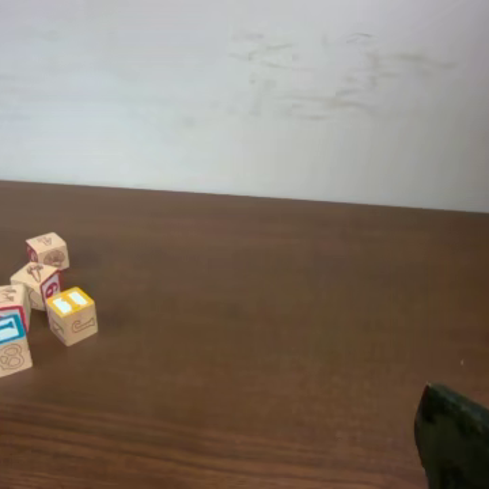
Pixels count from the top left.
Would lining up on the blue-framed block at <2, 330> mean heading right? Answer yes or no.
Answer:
no
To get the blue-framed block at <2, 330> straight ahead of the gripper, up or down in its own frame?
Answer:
Move the gripper down.
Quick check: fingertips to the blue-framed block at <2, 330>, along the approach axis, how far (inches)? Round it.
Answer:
Around 8 inches to go.
